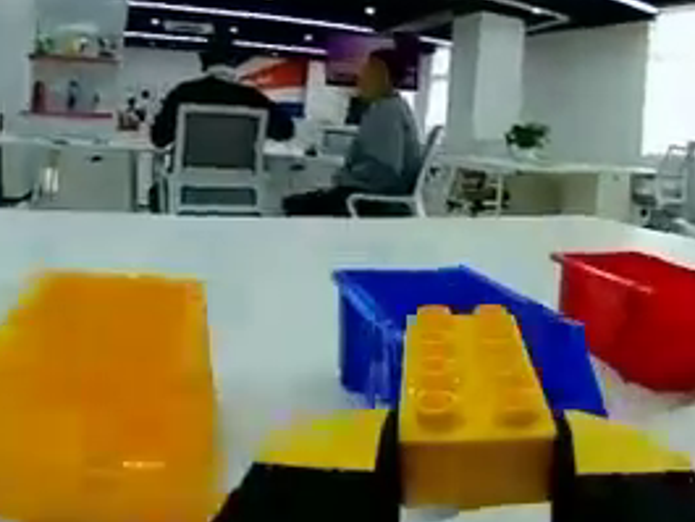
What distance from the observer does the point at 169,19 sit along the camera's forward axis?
200.12 inches

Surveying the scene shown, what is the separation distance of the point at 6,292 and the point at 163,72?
5.267 meters

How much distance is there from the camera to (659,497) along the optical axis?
70mm

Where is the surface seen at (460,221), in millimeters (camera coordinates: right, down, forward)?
(237, -81, 1146)

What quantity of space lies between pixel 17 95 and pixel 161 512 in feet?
15.608

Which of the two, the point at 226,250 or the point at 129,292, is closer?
the point at 129,292

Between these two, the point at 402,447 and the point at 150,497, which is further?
the point at 150,497

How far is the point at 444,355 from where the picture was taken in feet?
0.458

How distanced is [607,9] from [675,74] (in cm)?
102.5

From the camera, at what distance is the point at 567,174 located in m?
4.161

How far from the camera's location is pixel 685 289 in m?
0.438

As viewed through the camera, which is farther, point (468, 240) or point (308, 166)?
point (308, 166)

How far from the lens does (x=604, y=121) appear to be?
5167 mm

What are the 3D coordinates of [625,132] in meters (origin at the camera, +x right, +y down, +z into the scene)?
(2.792, -1.249, 4.974)

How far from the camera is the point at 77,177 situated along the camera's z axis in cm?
285.6

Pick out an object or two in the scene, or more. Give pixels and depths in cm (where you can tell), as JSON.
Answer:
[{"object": "yellow block", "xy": [478, 405], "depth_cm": 11.6}, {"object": "blue bin", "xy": [541, 342], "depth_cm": 32.9}, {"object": "red bin", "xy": [656, 318], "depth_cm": 35.6}, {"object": "yellow bin", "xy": [93, 410]}]

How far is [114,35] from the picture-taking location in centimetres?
348.4

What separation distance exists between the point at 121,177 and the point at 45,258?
2518 mm
